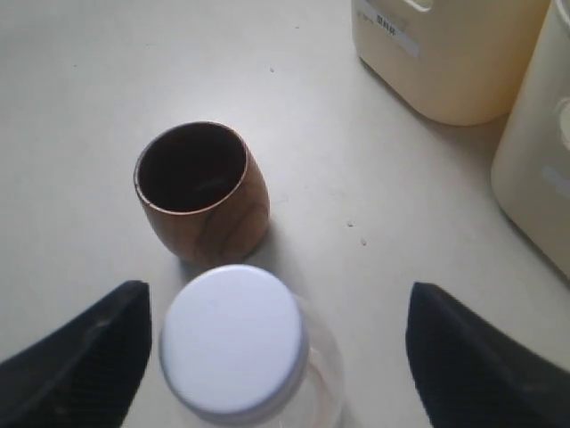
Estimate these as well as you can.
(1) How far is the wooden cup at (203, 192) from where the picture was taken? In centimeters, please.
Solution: 29.4 centimeters
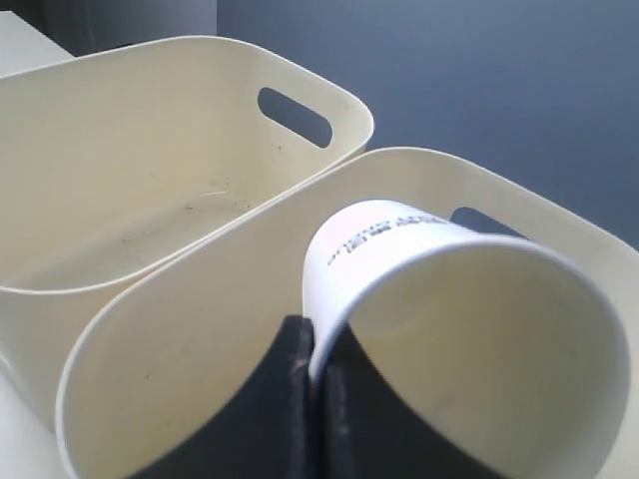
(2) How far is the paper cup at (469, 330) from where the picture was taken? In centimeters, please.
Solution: 15.5 centimeters
